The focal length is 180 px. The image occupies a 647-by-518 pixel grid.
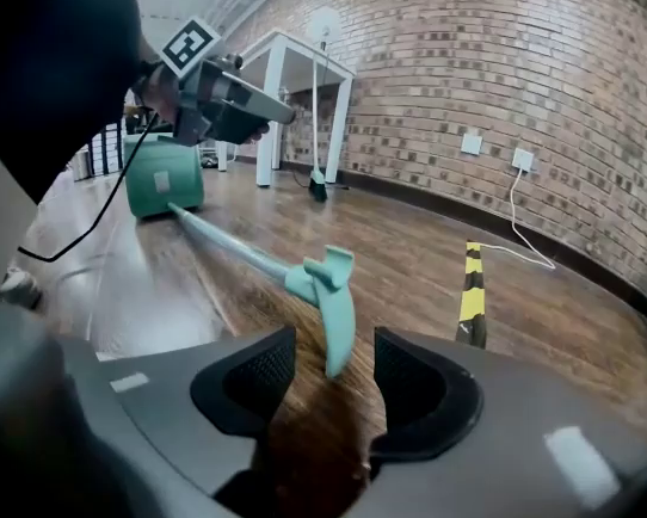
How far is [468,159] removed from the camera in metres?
0.627

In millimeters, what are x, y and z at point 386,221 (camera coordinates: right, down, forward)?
(214, -127, 581)

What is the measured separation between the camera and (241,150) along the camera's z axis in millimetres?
2022

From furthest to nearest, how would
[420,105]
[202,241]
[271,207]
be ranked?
[420,105], [271,207], [202,241]

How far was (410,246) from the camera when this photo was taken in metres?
0.422

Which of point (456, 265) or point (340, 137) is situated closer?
point (456, 265)

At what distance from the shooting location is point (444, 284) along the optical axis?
29.2 centimetres

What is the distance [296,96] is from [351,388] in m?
1.815

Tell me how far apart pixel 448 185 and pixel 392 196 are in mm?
317

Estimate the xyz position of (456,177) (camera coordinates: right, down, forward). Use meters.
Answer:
(0.653, -0.391, 0.697)

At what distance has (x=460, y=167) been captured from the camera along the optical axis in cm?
66.9

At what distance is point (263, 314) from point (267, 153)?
31.64 inches

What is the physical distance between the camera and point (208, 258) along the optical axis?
0.281 meters

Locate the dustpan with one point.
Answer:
(165, 178)

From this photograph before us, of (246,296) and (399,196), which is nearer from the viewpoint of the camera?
(246,296)

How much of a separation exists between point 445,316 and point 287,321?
21.6 cm

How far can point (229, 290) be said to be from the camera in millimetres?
228

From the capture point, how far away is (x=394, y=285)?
279 mm
